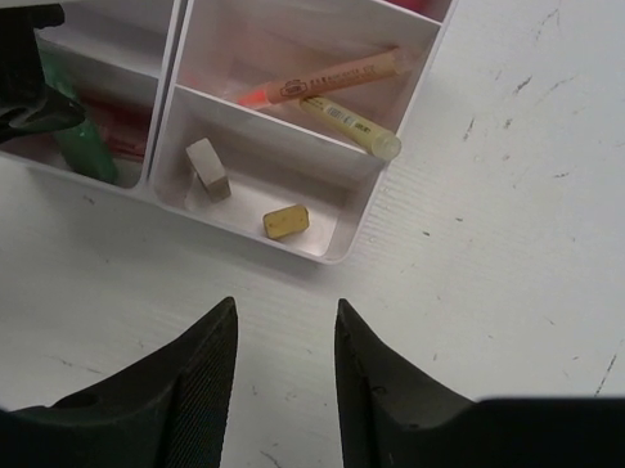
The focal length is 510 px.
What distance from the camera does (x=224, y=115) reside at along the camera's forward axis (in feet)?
0.732

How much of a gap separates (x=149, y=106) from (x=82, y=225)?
0.270 feet

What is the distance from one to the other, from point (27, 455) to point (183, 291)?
0.832 feet

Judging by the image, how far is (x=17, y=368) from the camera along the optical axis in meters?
0.280

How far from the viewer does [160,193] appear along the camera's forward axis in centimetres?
23.0

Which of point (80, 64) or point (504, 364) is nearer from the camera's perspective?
point (80, 64)

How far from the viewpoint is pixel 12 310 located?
28.1cm

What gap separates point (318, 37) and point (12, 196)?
7.65 inches

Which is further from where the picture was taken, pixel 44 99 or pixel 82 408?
pixel 44 99

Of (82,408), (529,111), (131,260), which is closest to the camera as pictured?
(82,408)

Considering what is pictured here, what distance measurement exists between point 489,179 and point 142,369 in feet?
0.866

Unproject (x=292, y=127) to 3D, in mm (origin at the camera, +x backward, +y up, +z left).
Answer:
(-207, 43, 8)

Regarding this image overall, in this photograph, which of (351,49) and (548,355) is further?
(548,355)

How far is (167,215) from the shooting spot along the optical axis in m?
0.291

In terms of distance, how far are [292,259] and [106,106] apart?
0.444 feet

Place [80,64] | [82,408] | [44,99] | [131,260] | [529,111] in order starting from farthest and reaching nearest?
[529,111]
[131,260]
[80,64]
[44,99]
[82,408]

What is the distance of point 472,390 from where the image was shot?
0.984ft

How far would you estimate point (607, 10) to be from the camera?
32.0 cm

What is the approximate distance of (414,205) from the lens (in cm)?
30.3

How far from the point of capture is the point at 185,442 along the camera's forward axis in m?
0.082

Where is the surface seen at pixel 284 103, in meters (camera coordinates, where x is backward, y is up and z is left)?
(-0.265, 0.068, 0.014)

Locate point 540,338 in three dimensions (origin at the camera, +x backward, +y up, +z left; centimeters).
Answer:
(-30.5, -6.4, -13.9)

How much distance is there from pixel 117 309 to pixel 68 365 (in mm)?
42
